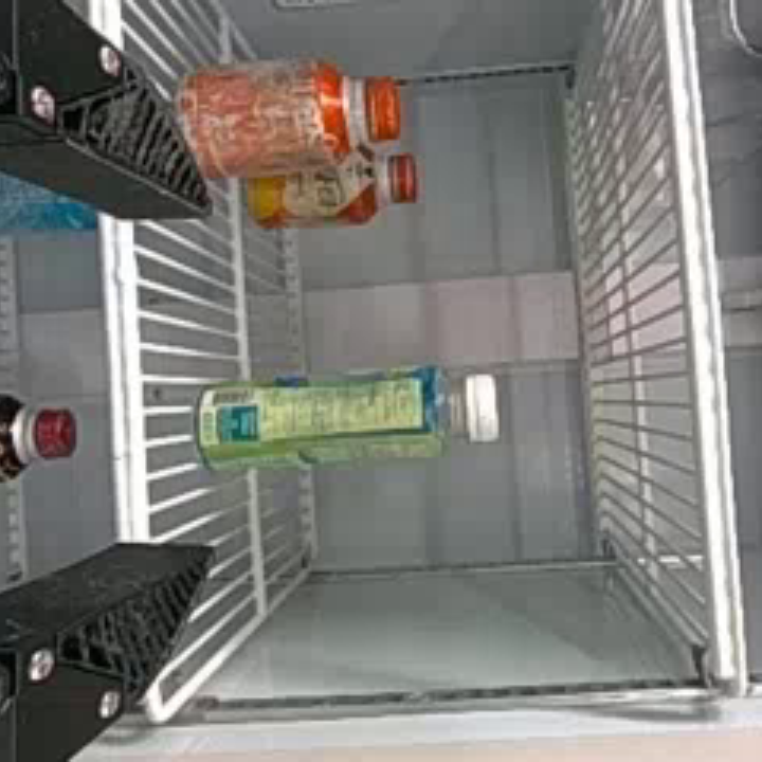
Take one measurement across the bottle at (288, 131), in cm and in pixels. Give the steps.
True size ≈ 6.4 cm
Endpoints: (288, 61), (288, 173)
Apparent size = 173 - 61 = 112 px
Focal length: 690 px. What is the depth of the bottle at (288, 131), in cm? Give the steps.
Distance = focal length * true size / apparent size = 690 * 6.4 / 112 = 39.4 cm
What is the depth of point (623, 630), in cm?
45.5
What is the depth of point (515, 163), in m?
0.680
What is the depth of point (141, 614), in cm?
14.8
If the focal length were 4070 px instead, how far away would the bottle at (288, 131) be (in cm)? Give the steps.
Distance = focal length * true size / apparent size = 4070 * 6.4 / 112 = 232.6 cm
